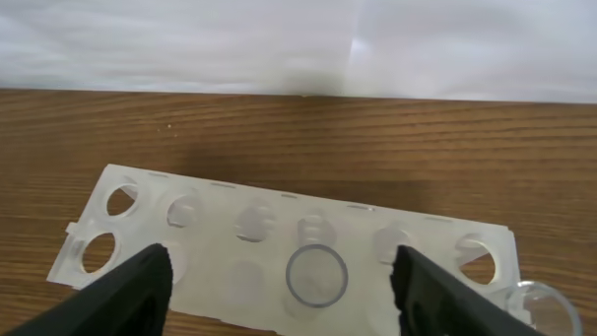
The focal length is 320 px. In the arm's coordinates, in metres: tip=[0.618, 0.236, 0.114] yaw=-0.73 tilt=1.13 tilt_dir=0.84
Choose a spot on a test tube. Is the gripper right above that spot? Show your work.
Test tube: pixel (315, 277)
Spot straight below the gripper: (289, 282)
Error right in the image ≈ 0.011 m
Error up in the image ≈ 0.002 m
Image right, in the arm's axes = (cos(yaw), sin(yaw)) = (cos(-0.73), sin(-0.73)) = (0.745, -0.667)
Image up, in the arm's axes = (-sin(yaw), cos(yaw)) = (0.667, 0.745)
Move = error right × image right + error up × image up = 0.011 × (0.745, -0.667) + 0.002 × (0.667, 0.745) = (0.010, -0.006) m
New position = tip + move = (0.618, 0.236) + (0.010, -0.006) = (0.628, 0.230) m
Length of the move = √(0.010² + (-0.006)²) = 0.012 m
Lined up (within 0.02 m)? 0.012 < 0.02, so yes
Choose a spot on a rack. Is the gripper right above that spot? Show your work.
Rack: pixel (213, 232)
Spot straight below the gripper: (289, 282)
Error right in the image ≈ -0.032 m
Error up in the image ≈ 0.019 m
Image right, in the arm's axes = (cos(yaw), sin(yaw)) = (cos(-0.73), sin(-0.73)) = (0.745, -0.667)
Image up, in the arm's axes = (-sin(yaw), cos(yaw)) = (0.667, 0.745)
Move = error right × image right + error up × image up = -0.032 × (0.745, -0.667) + 0.019 × (0.667, 0.745) = (-0.011, 0.035) m
New position = tip + move = (0.618, 0.236) + (-0.011, 0.035) = (0.607, 0.271) m
Length of the move = √((-0.011)² + 0.035²) = 0.037 m
Lined up (within 0.02 m)? 0.037 ≥ 0.02, so no
